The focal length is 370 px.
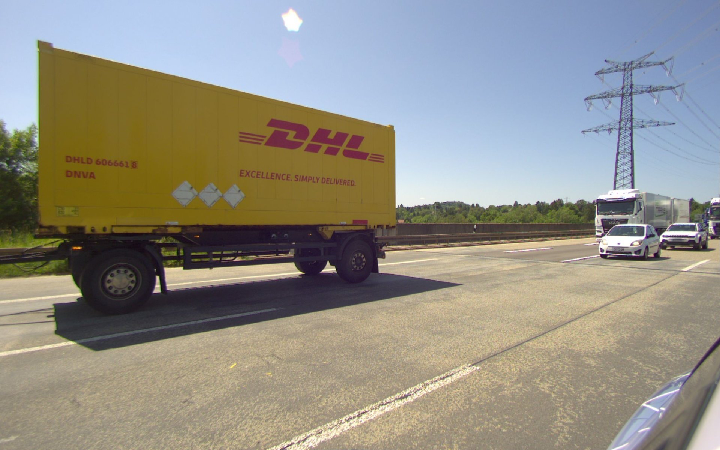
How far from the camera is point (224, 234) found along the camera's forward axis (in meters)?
7.75

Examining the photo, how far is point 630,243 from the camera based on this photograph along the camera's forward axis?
15.1 m

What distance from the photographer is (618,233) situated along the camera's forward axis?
17.2 m

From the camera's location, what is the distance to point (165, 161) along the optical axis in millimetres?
6484

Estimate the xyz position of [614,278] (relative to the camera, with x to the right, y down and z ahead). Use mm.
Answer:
(6705, 1446, 9623)

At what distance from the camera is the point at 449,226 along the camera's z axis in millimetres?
25926

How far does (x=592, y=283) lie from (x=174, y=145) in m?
9.60

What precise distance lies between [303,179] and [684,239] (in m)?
23.6

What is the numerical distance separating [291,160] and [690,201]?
42714mm

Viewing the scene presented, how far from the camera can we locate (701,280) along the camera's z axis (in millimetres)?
9371

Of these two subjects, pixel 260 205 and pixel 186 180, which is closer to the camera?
pixel 186 180

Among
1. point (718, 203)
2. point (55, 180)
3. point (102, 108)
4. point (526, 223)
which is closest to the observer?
point (55, 180)

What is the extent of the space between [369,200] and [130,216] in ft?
17.6

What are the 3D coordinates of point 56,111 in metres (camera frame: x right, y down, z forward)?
(-4.44, -1.56, 5.52)

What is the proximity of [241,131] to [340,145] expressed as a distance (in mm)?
2479

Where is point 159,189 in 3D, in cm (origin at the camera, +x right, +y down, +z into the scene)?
(-338, -52, 644)

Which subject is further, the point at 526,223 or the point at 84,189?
the point at 526,223

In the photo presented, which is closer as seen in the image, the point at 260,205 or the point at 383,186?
the point at 260,205

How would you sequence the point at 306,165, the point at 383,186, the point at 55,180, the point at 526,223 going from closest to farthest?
the point at 55,180, the point at 306,165, the point at 383,186, the point at 526,223

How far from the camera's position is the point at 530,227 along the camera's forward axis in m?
33.8

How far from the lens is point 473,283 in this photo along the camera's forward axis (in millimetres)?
8933

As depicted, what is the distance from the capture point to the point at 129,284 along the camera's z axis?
243 inches

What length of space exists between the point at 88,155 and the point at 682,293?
1133 centimetres
